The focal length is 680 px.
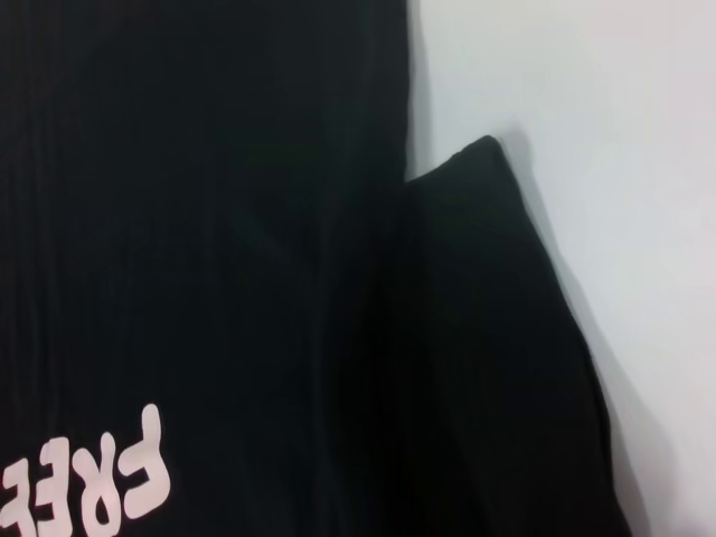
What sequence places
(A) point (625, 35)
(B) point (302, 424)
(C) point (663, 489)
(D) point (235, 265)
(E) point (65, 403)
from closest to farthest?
(C) point (663, 489), (A) point (625, 35), (B) point (302, 424), (D) point (235, 265), (E) point (65, 403)

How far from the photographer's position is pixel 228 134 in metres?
0.317

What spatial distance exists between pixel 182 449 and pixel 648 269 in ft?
0.680

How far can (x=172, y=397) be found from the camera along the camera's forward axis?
12.19 inches

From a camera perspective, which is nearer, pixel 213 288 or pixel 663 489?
pixel 663 489

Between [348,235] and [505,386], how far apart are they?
0.074 m

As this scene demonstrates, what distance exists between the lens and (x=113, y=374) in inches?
13.44

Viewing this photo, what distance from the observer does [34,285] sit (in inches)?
15.91

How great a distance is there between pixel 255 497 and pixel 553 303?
14.2cm

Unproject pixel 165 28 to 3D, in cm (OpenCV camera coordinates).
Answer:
(-10.6, -12.9, 36.5)

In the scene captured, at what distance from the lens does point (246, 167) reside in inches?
12.03

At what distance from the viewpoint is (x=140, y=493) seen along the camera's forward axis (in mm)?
312

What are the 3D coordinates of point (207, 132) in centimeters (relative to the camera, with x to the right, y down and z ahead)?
(-7.6, -6.7, 32.7)

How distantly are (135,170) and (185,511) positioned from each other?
175mm

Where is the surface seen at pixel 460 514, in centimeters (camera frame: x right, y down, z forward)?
(3.0, 7.6, 21.3)

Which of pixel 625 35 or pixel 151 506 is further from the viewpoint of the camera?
pixel 151 506

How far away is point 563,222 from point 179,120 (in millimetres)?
211

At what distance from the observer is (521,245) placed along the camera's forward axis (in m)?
0.215

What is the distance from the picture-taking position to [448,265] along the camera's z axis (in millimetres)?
229

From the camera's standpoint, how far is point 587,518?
0.626 feet

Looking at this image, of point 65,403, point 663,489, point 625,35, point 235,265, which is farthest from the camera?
point 65,403

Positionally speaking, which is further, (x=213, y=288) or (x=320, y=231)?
(x=213, y=288)

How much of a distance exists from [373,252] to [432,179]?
0.033 meters
